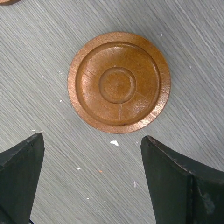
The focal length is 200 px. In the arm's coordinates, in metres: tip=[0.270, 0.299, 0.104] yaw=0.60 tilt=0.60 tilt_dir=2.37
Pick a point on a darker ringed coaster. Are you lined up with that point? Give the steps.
Darker ringed coaster: pixel (119, 81)
Spot straight below the gripper: (103, 109)
Error right in the image ~ 0.017 m
Error up in the image ~ 0.031 m
Image right, in the arm's axes = (cos(yaw), sin(yaw)) = (cos(0.60), sin(0.60)) = (0.825, 0.565)
Image up, in the arm's axes = (-sin(yaw), cos(yaw)) = (-0.565, 0.825)
Move = error right * image right + error up * image up = 0.017 * (0.825, 0.565) + 0.031 * (-0.565, 0.825) = (-0.003, 0.035) m
New position = tip + move = (0.270, 0.299) + (-0.003, 0.035) = (0.267, 0.334) m
Length of the move = sqrt((-0.003)**2 + 0.035**2) = 0.035 m
Lined up (within 0.02 m)? 0.035 >= 0.02, so no
